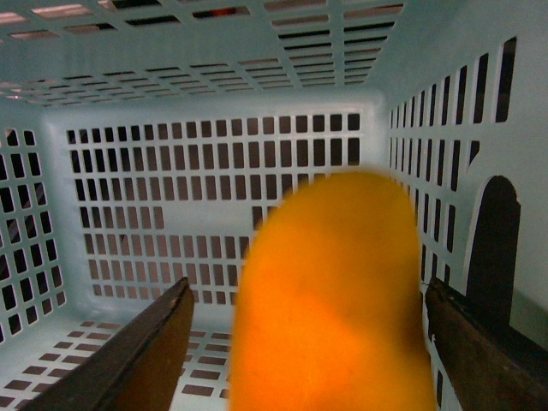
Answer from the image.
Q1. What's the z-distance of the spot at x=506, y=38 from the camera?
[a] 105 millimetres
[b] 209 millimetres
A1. [a]

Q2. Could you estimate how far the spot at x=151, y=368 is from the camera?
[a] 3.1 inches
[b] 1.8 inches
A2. [a]

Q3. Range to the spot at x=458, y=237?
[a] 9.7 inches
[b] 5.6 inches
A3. [b]

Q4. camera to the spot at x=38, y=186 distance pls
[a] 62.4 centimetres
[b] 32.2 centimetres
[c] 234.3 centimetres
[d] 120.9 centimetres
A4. [b]

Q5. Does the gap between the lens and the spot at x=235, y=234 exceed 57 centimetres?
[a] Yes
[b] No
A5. [b]

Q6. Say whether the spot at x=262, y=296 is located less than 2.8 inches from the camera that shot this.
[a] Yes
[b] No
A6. [b]

